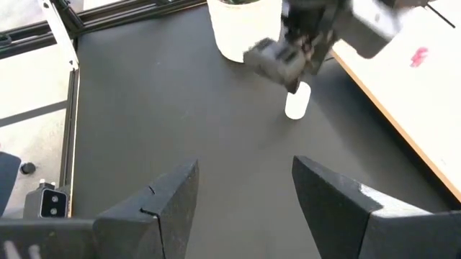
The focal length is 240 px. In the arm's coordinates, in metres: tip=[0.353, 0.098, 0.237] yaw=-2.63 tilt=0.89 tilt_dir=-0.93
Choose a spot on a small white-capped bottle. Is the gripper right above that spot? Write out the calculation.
Small white-capped bottle: at (293, 106)
Going straight down, the gripper lands at: (265, 232)
Error right in the picture ≈ 0.057 m
Error up in the picture ≈ 0.180 m
Picture right, in the arm's axes = (cos(yaw), sin(yaw)) = (cos(-2.63), sin(-2.63)) = (-0.872, -0.490)
Picture up, in the arm's axes = (-sin(yaw), cos(yaw)) = (0.490, -0.872)
Move = error right × picture right + error up × picture up = 0.057 × (-0.872, -0.490) + 0.180 × (0.490, -0.872) = (0.038, -0.185) m
Target = tip + move = (0.353, 0.098) + (0.038, -0.185) = (0.391, -0.087) m
Length of the move = √(0.038² + (-0.185)²) = 0.189 m
Lined up (within 0.02 m)? 0.189 ≥ 0.02, so no
